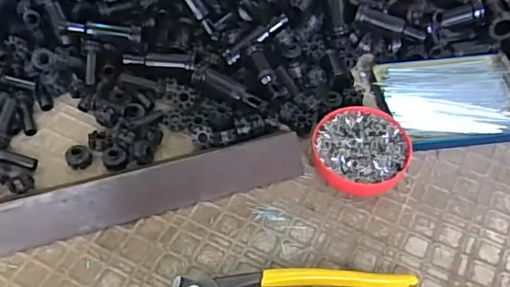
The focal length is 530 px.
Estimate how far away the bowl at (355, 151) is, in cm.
42.6
